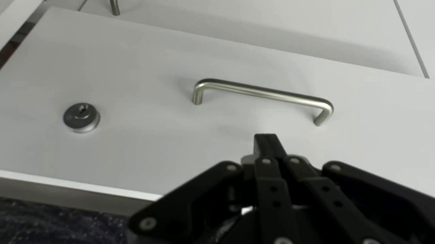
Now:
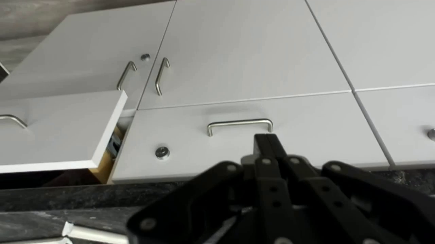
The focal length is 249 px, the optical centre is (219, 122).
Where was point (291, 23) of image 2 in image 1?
out of view
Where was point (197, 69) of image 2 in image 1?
out of view
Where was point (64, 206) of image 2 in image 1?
out of view
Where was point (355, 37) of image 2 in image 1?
out of view
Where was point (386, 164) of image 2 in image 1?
out of view
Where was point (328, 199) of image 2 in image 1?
on the gripper
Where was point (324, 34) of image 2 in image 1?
out of view
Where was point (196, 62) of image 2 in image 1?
out of view
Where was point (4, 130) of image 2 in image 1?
out of view
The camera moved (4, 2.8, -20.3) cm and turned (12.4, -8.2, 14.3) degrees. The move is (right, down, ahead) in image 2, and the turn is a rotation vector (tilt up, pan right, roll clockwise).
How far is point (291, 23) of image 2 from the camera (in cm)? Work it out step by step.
Match in image 1: out of view, so can't triangulate
Estimated depth: about 66.6 cm
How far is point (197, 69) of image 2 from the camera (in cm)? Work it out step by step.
Match in image 1: out of view, so can't triangulate
Estimated depth: about 58.2 cm
